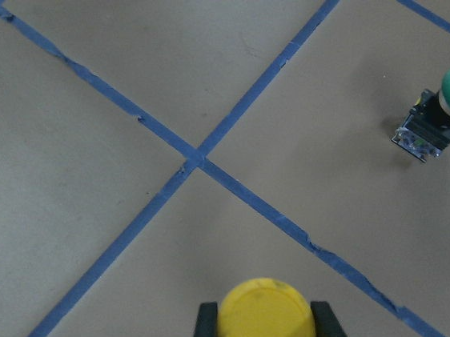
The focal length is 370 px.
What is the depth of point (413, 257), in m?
0.275
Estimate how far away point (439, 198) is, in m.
0.288
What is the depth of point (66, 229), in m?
0.278
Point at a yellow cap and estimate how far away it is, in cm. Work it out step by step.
Pixel: (267, 336)
Edges: (218, 330), (315, 330)
Apparent span = 315 - 218 = 97 px
Physical span ≈ 3.5 cm
Distance from the camera = focal length × physical span / apparent span = 370 × 3.5 / 97 = 13.4 cm
